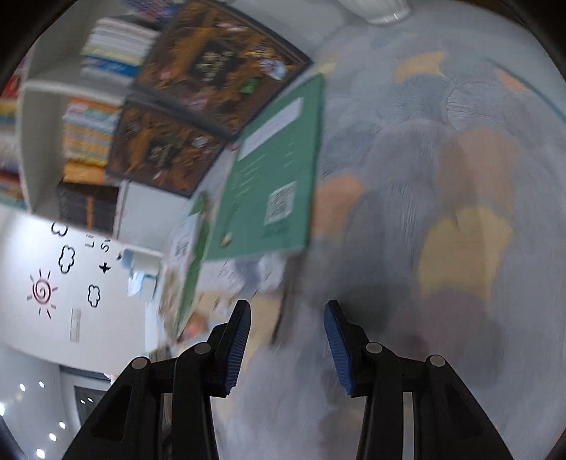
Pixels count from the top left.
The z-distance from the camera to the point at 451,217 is 8.4 cm.
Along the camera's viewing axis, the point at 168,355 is 37.0 cm out.
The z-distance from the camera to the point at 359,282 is 11.8 cm.
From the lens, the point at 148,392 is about 5.2 cm away.
